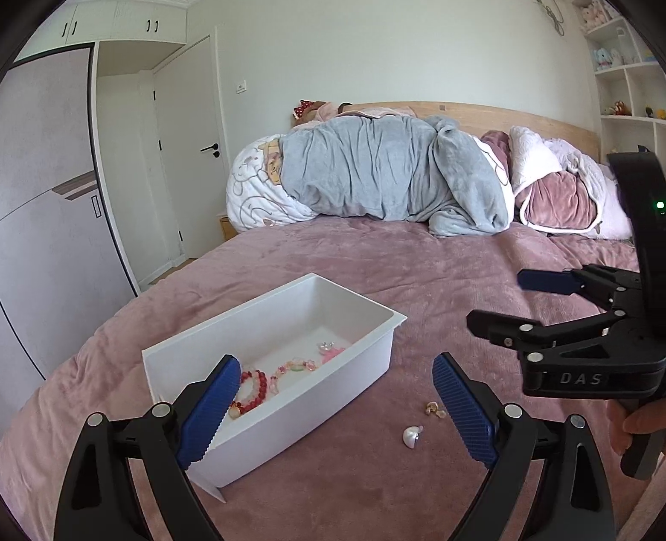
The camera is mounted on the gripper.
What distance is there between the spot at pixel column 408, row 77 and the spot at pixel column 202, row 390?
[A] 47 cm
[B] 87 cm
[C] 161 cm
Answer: [C]
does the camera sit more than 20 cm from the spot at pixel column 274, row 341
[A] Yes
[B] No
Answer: [A]
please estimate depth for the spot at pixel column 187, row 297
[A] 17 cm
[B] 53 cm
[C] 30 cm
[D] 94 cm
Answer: [B]
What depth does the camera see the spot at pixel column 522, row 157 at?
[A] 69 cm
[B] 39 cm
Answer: [A]
